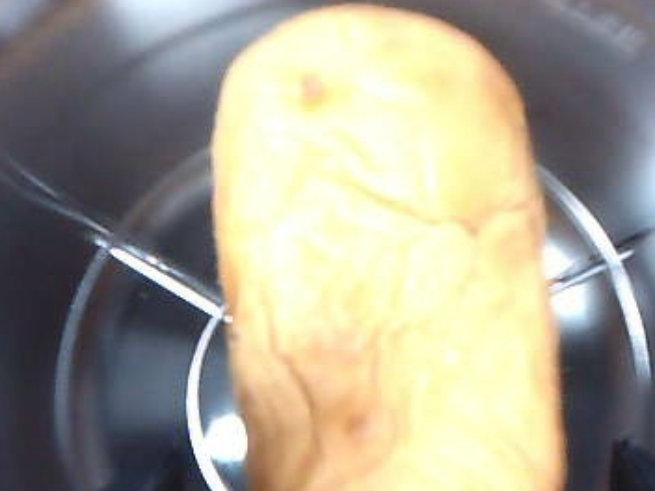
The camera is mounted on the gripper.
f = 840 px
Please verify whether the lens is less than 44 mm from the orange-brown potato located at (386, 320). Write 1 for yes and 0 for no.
0

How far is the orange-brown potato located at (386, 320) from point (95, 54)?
Best guess: 100 mm.

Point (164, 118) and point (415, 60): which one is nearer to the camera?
Point (415, 60) sits closer.

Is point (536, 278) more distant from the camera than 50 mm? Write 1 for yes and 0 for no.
1

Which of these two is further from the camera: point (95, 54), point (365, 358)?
point (95, 54)

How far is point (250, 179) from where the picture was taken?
Its depth is about 114 mm.

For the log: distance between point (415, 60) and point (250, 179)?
Approximately 28 mm.

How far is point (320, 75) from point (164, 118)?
Somewhere around 84 mm.

